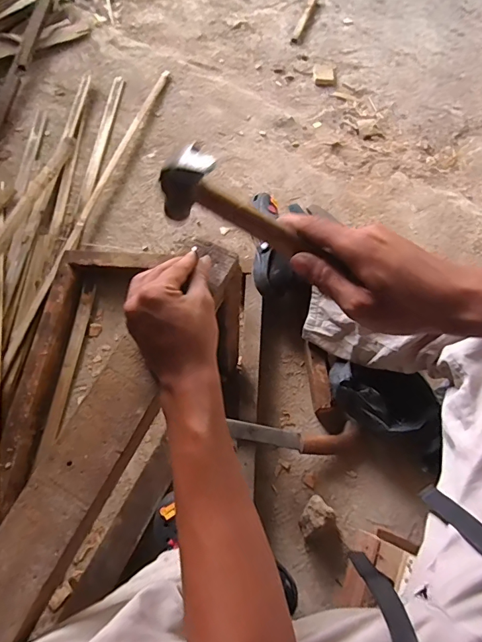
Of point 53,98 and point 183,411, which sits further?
point 53,98

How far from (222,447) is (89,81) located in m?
1.220

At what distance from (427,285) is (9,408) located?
0.791 meters

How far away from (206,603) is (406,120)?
1.224 metres

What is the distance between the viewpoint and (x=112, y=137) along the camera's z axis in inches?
43.09

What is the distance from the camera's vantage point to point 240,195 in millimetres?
1014

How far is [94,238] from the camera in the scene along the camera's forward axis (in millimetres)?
966

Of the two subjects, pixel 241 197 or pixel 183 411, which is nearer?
pixel 183 411

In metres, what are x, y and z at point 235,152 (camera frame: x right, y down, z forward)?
(-0.015, -0.448, 1.060)

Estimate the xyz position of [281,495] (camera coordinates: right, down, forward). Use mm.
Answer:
(74, 322, 764)

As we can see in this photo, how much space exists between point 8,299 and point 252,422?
60.5cm

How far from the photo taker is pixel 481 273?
28.4cm

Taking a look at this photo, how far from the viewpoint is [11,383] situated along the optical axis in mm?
810

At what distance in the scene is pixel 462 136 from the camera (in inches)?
43.33

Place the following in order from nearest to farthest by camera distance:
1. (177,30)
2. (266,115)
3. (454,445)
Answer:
(454,445), (266,115), (177,30)

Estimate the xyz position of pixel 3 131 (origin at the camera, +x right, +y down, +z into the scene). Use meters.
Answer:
(-0.656, -0.526, 1.105)

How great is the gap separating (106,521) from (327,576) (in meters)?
0.403

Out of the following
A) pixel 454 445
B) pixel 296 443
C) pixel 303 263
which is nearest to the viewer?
pixel 303 263

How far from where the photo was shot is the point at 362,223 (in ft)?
3.146

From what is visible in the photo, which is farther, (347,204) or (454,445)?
(347,204)

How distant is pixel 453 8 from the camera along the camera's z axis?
50.54 inches

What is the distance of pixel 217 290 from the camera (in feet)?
1.381

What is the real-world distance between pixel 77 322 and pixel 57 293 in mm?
74
